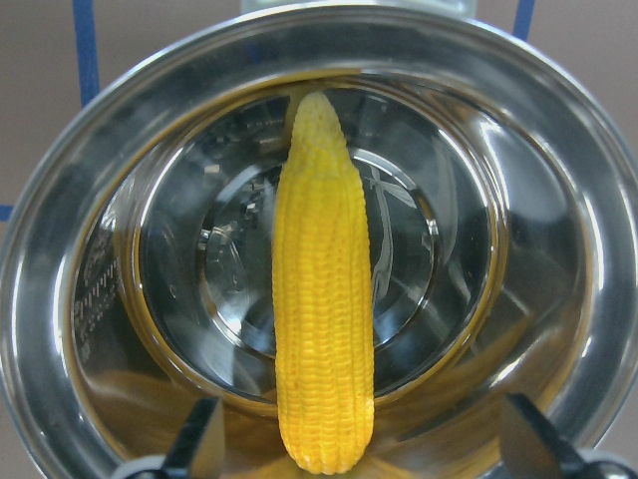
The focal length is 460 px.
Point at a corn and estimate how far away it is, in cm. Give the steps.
Pixel: (322, 289)
Endpoints: (273, 285), (370, 281)
Size in the image = sqrt((370 - 273)^2 + (285 - 281)^2) = 97 px
Physical size: about 4.5 cm
Depth = focal length * physical size / size in the image = 460 * 4.5 / 97 = 21.3 cm
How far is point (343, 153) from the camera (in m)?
0.20
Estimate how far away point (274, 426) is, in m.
0.26
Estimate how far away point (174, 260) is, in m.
0.24
